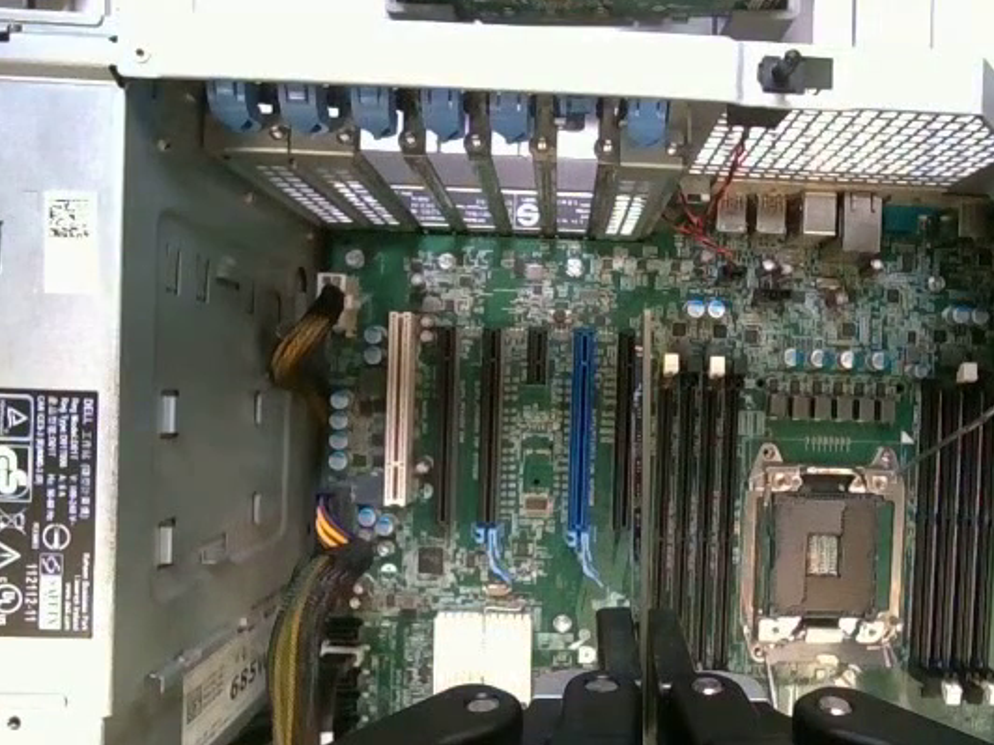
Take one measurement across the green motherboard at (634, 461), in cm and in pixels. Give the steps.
Real span ≈ 27.6 cm
Edge pixels: (327, 453), (922, 470)
Apparent span = √((922 - 327)² + (470 - 453)²) = 595 px
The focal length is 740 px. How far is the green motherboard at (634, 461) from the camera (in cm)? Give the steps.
Depth = focal length · real span / apparent span = 740 · 27.6 / 595 = 34.3 cm
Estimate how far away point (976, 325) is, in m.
0.343
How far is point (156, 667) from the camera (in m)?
0.214
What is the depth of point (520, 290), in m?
0.339
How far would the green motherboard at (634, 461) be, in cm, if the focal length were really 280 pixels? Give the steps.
Depth = focal length · real span / apparent span = 280 · 27.6 / 595 = 13.0 cm
